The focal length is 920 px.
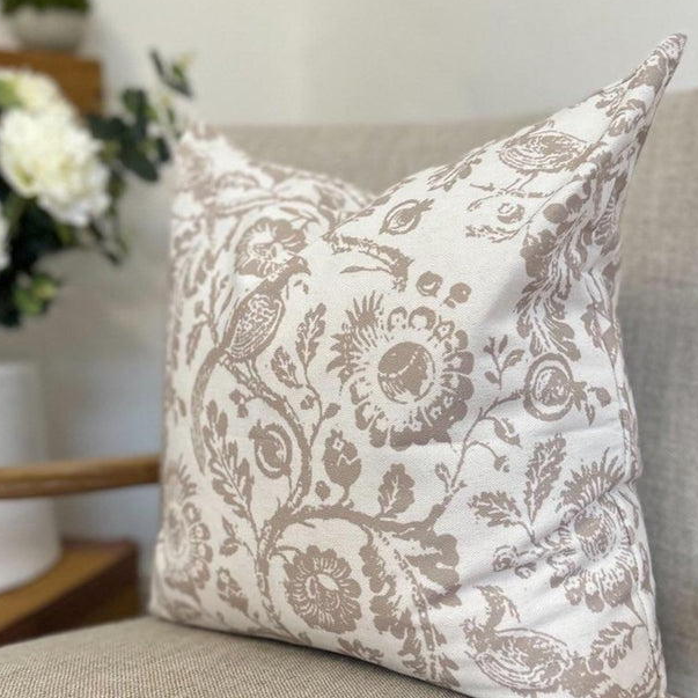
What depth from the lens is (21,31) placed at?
4.14 ft

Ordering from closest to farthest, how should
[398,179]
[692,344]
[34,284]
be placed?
1. [692,344]
2. [398,179]
3. [34,284]

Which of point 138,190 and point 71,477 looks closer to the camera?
point 71,477

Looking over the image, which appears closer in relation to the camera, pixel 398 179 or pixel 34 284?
pixel 398 179

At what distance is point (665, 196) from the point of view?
73 centimetres

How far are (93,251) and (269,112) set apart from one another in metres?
0.40

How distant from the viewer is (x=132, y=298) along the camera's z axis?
1.45 meters

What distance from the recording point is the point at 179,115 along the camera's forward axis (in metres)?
1.43

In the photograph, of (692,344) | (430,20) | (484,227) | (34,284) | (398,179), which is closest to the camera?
(484,227)

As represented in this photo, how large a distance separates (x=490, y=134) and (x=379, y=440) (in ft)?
1.33

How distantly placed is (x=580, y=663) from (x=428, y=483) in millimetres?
141

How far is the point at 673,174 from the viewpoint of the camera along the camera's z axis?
733 mm

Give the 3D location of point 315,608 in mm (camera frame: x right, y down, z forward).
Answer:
(-22, 167, 592)

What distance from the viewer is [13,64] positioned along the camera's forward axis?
4.05 feet

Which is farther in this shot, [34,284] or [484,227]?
[34,284]

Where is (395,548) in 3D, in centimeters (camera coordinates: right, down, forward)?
(3, 12, 56)

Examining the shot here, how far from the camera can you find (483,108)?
48.3 inches

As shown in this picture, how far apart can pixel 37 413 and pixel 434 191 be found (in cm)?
73

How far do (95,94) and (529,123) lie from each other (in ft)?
2.37

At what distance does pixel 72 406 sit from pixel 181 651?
33.9 inches

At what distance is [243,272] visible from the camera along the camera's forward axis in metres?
0.64

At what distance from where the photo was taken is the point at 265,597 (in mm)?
613

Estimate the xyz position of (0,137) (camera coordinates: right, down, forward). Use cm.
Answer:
(-38, -23, 102)
